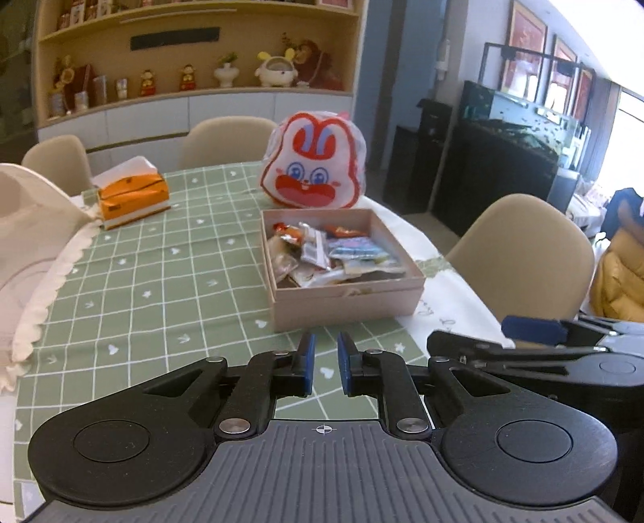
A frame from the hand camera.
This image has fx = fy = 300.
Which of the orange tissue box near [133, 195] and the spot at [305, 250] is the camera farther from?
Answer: The orange tissue box near [133, 195].
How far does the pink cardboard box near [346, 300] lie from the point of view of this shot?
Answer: 36.0 cm.
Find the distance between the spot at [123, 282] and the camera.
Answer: 39.4 cm.
